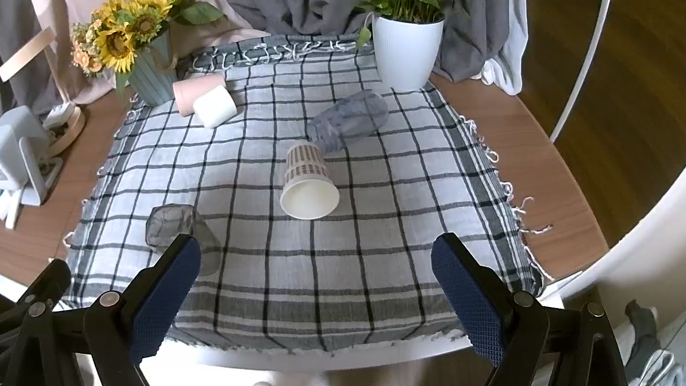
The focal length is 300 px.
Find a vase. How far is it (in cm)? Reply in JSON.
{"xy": [149, 79], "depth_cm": 55.7}
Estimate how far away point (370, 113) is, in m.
0.449
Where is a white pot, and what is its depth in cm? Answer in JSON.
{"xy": [406, 48], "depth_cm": 49.5}
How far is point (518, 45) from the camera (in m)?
0.490
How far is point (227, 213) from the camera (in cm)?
40.6
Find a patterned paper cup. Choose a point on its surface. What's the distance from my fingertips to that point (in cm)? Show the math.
Where the fingertips would meet: at (318, 234), depth ≈ 12.9 cm
Patterned paper cup: at (310, 194), depth ≈ 36.3 cm
Ahead = object depth − fingertip depth = 36.3 − 12.9 = 23.4 cm
Right of the fingertips ≈ -0.8 cm
Down from the fingertips ≈ 1.5 cm
Total distance = √(ahead² + right² + down²) = √(23.4² + (-0.8)² + 1.5²) = 23.5 cm
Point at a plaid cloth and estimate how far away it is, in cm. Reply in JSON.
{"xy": [344, 279], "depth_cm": 32.8}
